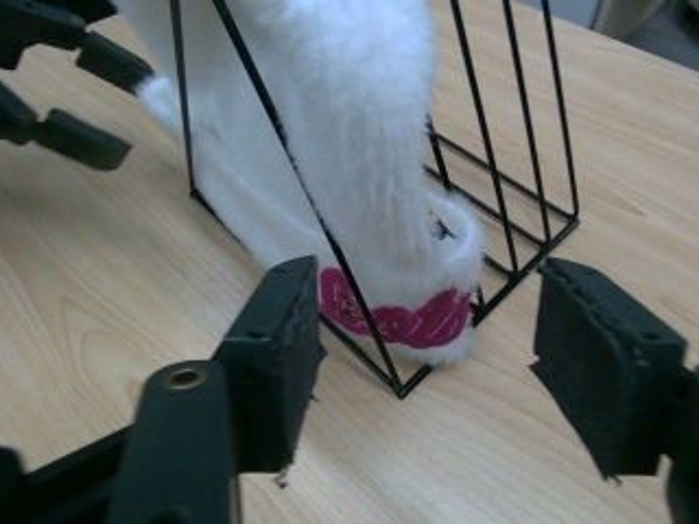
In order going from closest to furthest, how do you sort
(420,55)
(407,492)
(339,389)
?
(420,55) < (407,492) < (339,389)

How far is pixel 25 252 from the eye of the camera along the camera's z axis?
0.300 m

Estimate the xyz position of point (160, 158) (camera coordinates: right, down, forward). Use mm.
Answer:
(-132, -73, 345)

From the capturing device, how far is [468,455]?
0.210 m

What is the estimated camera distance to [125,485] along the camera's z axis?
2.07 inches

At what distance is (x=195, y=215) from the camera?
30.9 cm

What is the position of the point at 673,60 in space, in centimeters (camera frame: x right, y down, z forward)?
(100.0, -62.5, 137.7)

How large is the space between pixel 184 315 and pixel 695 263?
0.294 meters

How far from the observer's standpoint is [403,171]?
136 mm

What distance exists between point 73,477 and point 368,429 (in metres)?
0.172

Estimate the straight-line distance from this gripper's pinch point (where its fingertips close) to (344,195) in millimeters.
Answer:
48

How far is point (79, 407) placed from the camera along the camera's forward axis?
0.238 metres

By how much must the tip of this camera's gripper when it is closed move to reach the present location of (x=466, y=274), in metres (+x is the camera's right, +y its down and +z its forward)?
(0.030, -0.002, 0.079)

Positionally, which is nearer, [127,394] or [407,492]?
[407,492]

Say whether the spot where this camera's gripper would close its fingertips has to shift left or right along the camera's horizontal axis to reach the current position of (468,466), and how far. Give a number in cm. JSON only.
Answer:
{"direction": "right", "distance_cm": 3.5}

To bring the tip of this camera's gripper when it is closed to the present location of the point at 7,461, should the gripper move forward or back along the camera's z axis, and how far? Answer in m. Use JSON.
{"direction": "back", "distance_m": 0.053}

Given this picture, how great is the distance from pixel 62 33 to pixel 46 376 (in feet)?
0.621

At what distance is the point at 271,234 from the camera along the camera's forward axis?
0.250 metres

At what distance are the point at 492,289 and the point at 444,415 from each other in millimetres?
78

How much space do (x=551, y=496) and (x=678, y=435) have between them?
15.7cm

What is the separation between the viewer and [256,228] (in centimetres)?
26.0

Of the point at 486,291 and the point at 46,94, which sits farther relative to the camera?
the point at 46,94

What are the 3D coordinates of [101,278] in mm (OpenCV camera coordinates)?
(-141, 9, 284)

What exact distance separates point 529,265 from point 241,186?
165 mm

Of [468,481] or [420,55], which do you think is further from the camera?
[468,481]

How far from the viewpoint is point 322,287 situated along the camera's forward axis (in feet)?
0.748

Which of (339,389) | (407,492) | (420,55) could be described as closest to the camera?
(420,55)
